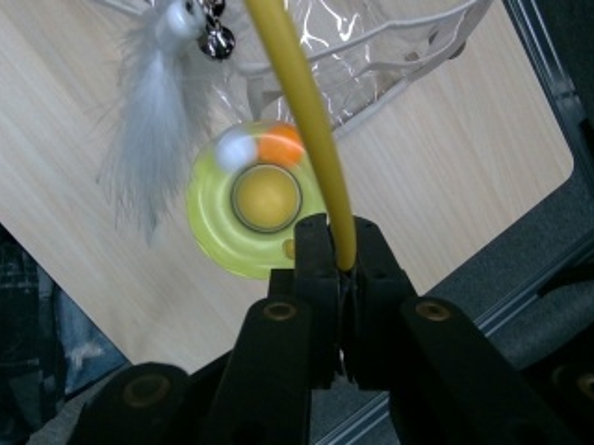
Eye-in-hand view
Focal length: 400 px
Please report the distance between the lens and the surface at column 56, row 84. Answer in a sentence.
The estimated depth of the surface at column 56, row 84 from the camera is 15.3 inches.
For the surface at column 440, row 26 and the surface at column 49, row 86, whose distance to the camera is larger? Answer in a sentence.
Comparing the surface at column 440, row 26 with the surface at column 49, row 86, the object at greater depth is the surface at column 49, row 86.
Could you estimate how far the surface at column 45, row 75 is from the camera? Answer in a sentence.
Measured from the camera, the surface at column 45, row 75 is 15.1 inches away.
